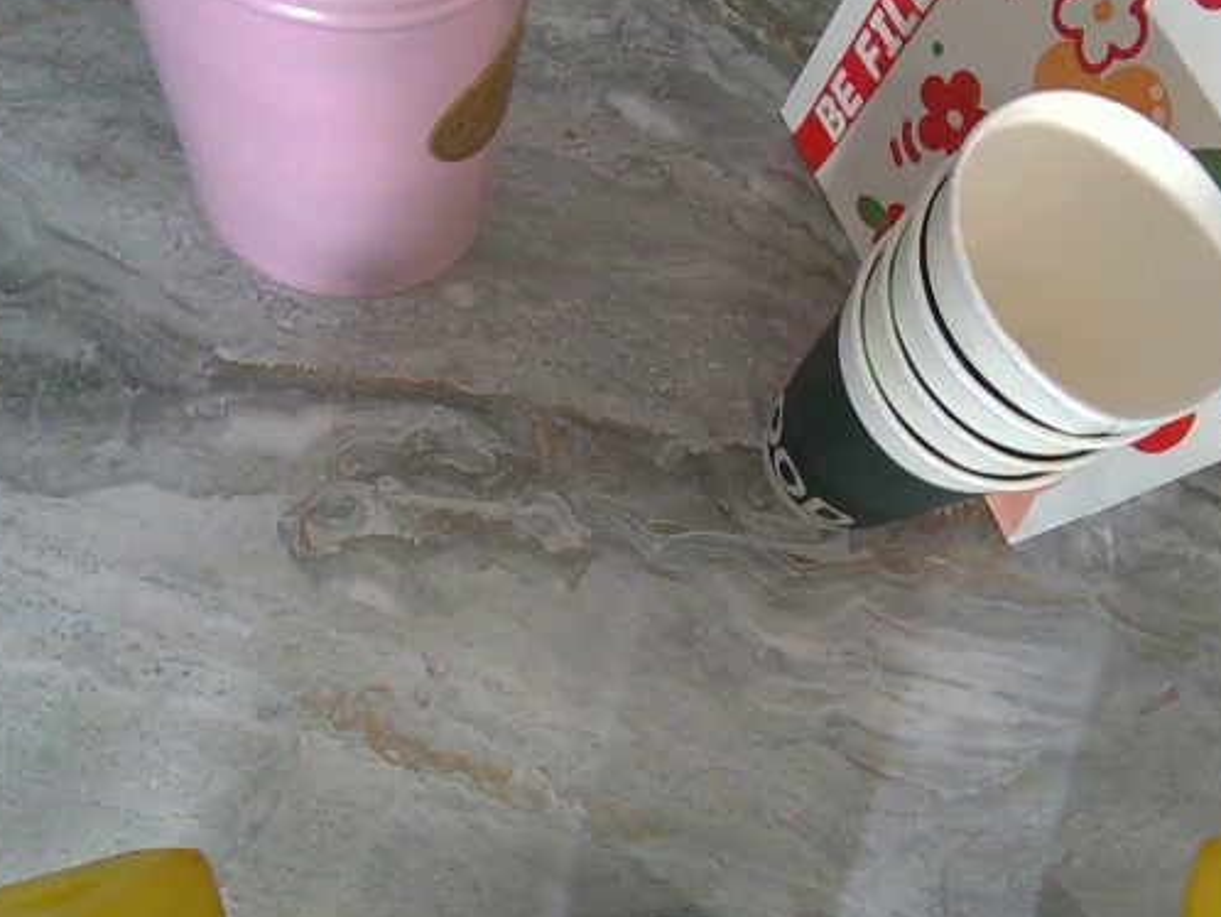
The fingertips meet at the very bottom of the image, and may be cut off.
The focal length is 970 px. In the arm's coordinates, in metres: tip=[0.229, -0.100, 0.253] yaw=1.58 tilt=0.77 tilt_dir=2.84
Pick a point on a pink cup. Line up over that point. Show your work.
Pink cup: pixel (334, 79)
Going straight down, the gripper lands at: (488, 838)
Offset right in the image ≈ -0.058 m
Offset up in the image ≈ 0.182 m
Image right, in the arm's axes = (cos(yaw), sin(yaw)) = (cos(1.58), sin(1.58)) = (-0.009, 1.000)
Image up, in the arm's axes = (-sin(yaw), cos(yaw)) = (-1.000, -0.009)
Move = offset right * image right + offset up * image up = -0.058 * (-0.009, 1.000) + 0.182 * (-1.000, -0.009) = (-0.181, -0.060) m
Target = tip + move = (0.229, -0.100) + (-0.181, -0.060) = (0.048, -0.160) m
Length of the move = sqrt((-0.181)^2 + (-0.060)^2) = 0.191 m
Already lined up (within 0.02 m)? 0.191 >= 0.02, so no
